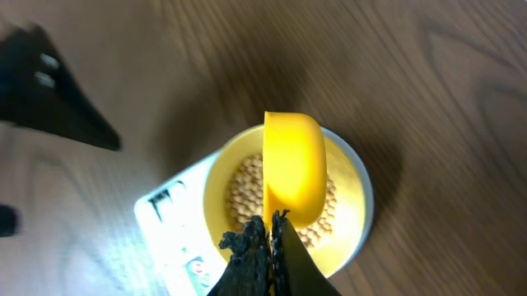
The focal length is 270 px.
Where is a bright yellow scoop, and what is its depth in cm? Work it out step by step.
Position in the image: (295, 173)
Edge pixels: (263, 170), (326, 170)
Apparent span = 326 - 263 = 63 px
True span ≈ 2.9 cm
Depth = focal length · true span / apparent span = 270 · 2.9 / 63 = 12.4 cm
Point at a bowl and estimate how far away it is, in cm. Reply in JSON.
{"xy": [333, 252], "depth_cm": 20.4}
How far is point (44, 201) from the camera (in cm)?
30.7
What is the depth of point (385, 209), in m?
0.264
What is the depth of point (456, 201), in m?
0.258
